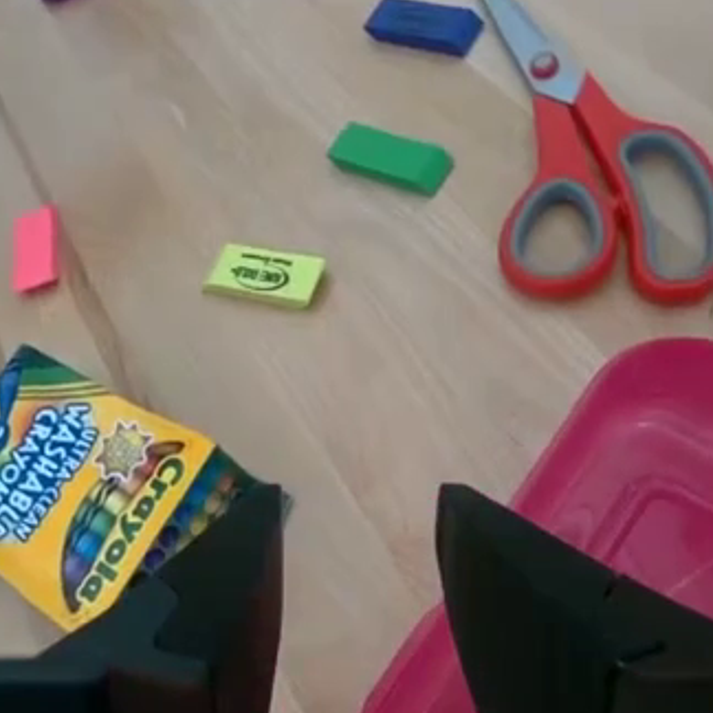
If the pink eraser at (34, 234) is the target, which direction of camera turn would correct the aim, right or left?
left

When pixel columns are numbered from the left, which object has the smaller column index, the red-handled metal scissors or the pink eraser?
the pink eraser

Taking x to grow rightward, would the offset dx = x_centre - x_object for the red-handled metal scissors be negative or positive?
negative

